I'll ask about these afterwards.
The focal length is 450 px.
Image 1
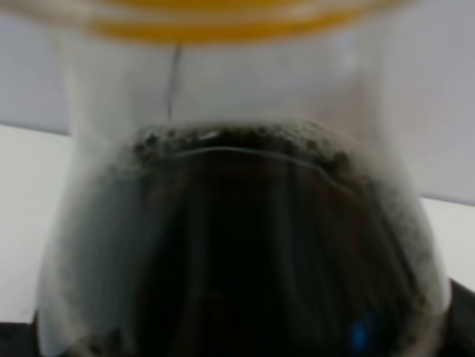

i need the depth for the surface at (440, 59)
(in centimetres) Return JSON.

{"estimate_cm": 30.7}

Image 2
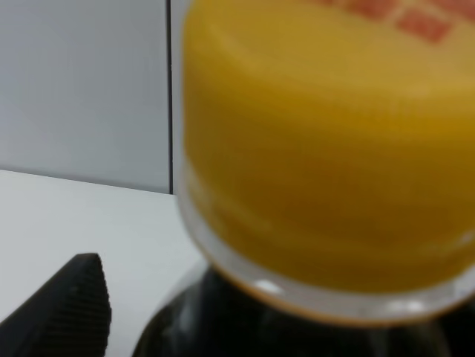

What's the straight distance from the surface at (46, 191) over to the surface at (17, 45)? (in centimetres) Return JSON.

{"estimate_cm": 12.8}

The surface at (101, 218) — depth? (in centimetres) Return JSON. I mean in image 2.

{"estimate_cm": 38.9}

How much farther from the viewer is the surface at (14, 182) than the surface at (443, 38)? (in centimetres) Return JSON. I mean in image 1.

{"estimate_cm": 7.1}

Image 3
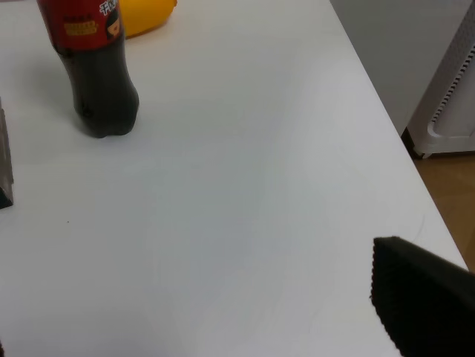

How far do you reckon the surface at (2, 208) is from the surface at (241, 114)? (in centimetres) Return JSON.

{"estimate_cm": 21.9}

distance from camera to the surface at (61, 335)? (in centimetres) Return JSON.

{"estimate_cm": 29.8}

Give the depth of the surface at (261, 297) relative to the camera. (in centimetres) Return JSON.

{"estimate_cm": 31.9}

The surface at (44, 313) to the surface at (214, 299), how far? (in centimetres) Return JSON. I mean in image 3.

{"estimate_cm": 11.4}

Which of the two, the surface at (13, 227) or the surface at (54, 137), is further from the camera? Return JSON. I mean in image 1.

{"estimate": "surface at (54, 137)"}

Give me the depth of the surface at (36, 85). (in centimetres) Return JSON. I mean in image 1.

{"estimate_cm": 38.3}

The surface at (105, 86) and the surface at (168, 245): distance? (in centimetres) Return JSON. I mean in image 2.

{"estimate_cm": 13.7}

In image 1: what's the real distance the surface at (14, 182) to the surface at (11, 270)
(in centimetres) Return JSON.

{"estimate_cm": 9.1}

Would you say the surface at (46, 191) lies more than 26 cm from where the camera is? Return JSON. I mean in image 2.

{"estimate": true}

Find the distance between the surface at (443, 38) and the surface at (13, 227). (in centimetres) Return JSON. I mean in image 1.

{"estimate_cm": 32.5}

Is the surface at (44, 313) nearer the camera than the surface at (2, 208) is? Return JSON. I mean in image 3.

{"estimate": true}

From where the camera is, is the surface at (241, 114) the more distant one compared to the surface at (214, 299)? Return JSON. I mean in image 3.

{"estimate": true}

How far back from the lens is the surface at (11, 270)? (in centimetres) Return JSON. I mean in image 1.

{"estimate_cm": 30.3}

